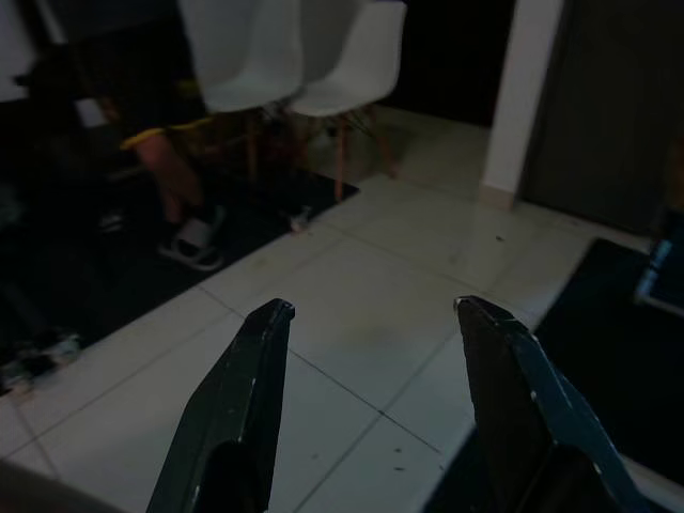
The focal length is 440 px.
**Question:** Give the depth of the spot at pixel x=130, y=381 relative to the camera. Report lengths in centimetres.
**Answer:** about 106.5 cm

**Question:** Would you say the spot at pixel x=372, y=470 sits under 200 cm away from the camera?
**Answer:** yes

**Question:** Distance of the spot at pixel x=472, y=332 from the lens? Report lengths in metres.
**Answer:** about 0.101 m

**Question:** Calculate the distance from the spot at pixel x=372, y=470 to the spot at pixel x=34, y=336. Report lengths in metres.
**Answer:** about 0.889 m

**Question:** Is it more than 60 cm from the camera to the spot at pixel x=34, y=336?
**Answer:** yes

